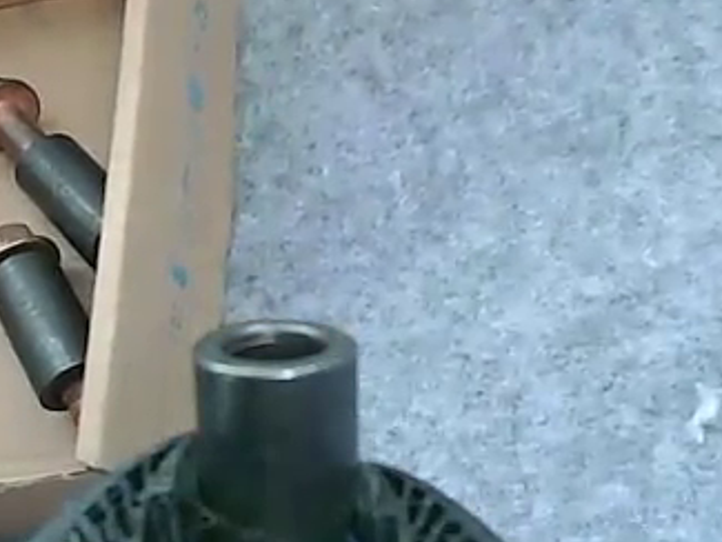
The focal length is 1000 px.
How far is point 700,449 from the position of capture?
0.626 ft

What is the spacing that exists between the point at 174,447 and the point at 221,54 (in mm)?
142

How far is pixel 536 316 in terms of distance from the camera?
0.688 ft

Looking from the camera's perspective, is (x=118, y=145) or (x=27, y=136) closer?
(x=118, y=145)

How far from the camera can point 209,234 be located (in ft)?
0.73

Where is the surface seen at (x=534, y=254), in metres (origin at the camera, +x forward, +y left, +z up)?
(0.215, -0.037, 0.004)

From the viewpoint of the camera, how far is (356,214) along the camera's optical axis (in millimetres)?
231

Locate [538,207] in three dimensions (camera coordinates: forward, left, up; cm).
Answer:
(22.0, -3.9, 1.4)

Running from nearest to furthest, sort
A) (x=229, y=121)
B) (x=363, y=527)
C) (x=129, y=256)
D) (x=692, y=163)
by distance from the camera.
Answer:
(x=363, y=527) < (x=129, y=256) < (x=692, y=163) < (x=229, y=121)

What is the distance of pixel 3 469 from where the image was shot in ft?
0.74

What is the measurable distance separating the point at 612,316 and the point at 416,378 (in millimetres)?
42

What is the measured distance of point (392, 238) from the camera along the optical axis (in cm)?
22.6

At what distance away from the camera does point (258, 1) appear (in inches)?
10.47

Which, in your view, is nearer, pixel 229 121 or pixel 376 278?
pixel 376 278

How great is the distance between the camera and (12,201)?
0.843ft

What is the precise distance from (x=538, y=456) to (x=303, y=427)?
0.10 metres

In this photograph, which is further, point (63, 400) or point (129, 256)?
point (63, 400)

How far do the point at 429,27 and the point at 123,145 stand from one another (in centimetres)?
9.1

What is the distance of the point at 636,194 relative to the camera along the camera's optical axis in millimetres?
215

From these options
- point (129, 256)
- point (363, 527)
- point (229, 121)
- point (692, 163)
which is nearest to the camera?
point (363, 527)

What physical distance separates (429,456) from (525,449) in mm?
19

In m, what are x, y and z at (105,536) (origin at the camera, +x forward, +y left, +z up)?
(0.103, 0.027, -0.028)

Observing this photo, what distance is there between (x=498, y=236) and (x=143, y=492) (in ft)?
0.41
